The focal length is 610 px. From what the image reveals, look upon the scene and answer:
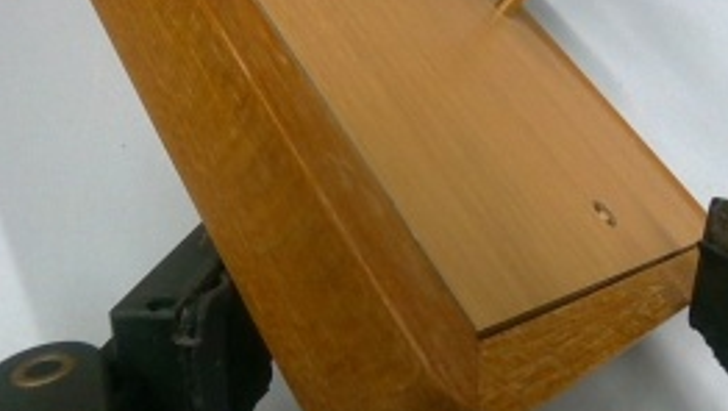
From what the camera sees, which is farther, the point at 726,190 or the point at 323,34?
the point at 726,190

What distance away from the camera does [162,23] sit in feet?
0.235

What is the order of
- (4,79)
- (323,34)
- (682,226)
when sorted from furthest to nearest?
(4,79)
(682,226)
(323,34)

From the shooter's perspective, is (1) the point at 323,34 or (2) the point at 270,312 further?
(1) the point at 323,34

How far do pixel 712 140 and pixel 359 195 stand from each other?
16.5 centimetres

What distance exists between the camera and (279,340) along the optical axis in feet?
0.202

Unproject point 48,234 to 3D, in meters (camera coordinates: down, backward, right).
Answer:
(0.006, -0.133, -0.065)

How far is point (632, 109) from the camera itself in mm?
182

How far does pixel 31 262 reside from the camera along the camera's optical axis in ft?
0.423

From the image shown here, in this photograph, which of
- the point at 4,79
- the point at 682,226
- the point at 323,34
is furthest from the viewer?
the point at 4,79

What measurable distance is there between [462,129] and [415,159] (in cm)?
1.7

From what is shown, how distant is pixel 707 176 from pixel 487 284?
13.9cm

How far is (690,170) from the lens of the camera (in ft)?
0.565

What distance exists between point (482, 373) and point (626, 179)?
0.090 meters

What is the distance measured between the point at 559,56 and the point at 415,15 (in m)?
0.077

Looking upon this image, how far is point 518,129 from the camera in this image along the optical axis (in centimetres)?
10.2

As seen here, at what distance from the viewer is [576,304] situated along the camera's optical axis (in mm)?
75

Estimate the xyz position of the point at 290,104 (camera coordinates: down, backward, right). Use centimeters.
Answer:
(-1.0, -6.3, -0.7)

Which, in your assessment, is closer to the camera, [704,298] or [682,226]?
[704,298]

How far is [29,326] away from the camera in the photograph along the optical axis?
0.401 feet

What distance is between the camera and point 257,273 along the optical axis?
2.49 inches

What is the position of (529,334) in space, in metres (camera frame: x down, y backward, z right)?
(0.014, -0.065, 0.018)
